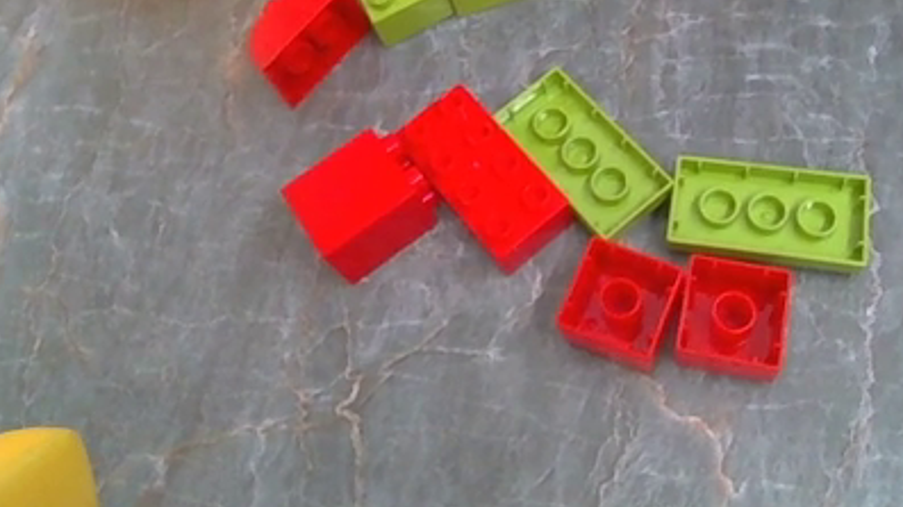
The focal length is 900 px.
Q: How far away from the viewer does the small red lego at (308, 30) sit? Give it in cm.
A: 34.2 centimetres
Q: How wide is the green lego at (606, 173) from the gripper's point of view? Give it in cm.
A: 3.0 centimetres
